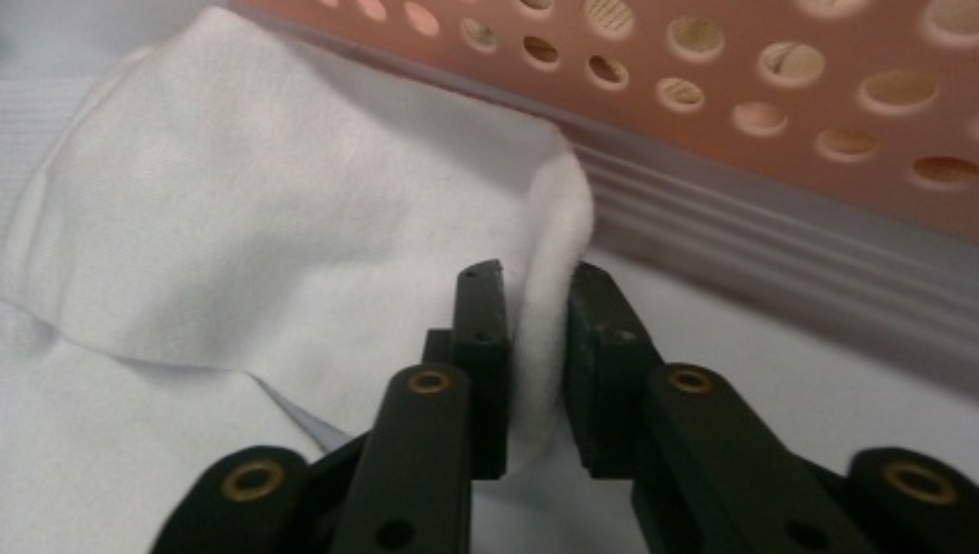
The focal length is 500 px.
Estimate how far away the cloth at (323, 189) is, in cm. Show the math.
Physical span: about 7.8 cm
Opposite edges: (263, 380), (363, 68)
Apparent span = sqrt((363 - 263)^2 + (380 - 68)^2) = 328 px
Distance = focal length * physical span / apparent span = 500 * 7.8 / 328 = 11.9 cm
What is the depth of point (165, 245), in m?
0.110
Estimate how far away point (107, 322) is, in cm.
10.9
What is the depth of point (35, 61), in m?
0.171
